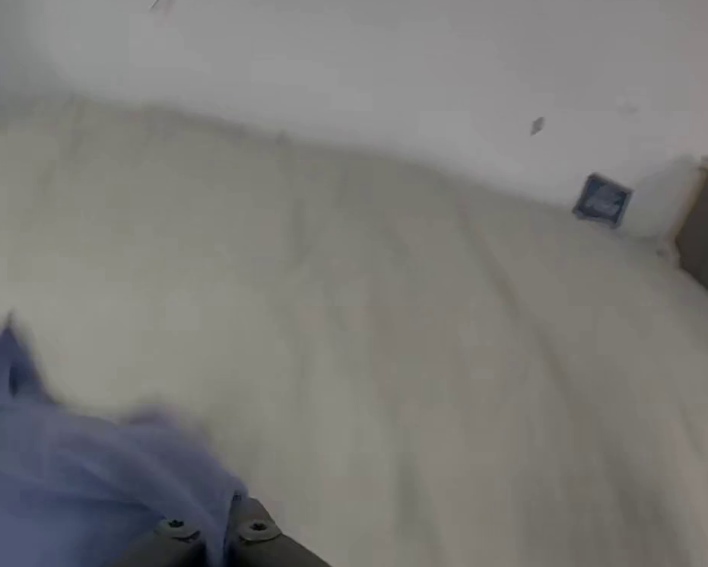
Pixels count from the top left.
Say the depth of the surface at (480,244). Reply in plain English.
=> About 73.5 cm.
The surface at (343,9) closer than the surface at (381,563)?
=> no
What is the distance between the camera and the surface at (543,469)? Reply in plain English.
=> 38.2 cm from the camera.
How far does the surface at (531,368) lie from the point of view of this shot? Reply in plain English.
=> That's 49.5 cm.
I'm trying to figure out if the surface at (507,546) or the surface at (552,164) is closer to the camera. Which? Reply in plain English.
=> The surface at (507,546), it seems.
